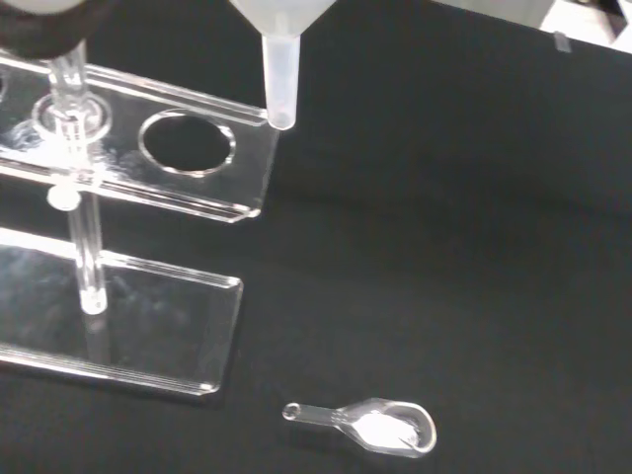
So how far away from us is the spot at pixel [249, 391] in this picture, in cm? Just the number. 42.5
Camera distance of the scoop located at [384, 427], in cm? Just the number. 42.0
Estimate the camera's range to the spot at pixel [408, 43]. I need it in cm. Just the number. 73.0
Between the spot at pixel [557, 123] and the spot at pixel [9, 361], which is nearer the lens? spot at pixel [9, 361]
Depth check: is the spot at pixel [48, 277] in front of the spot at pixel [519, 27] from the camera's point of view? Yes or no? Yes
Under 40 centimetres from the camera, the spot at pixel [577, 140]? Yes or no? No
